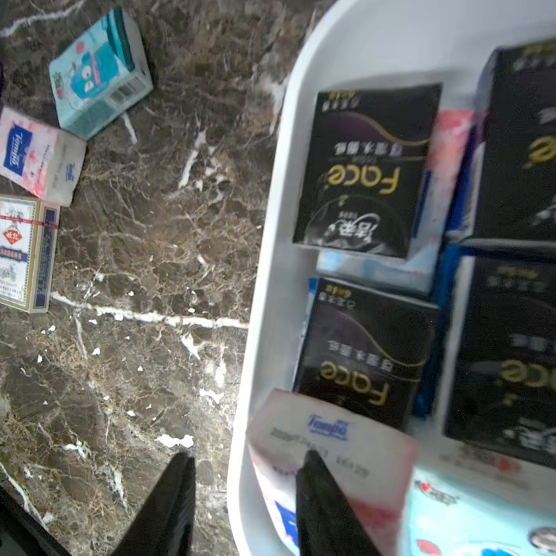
end effector centering move for the teal pack at x=99, y=74 - 100 mm to the left; 113 mm up.
the white storage box at x=377, y=43 lateral displacement relative to the gripper - 55 mm to the right.
the teal pack at x=99, y=74 approach depth from the fingertips - 188 mm.
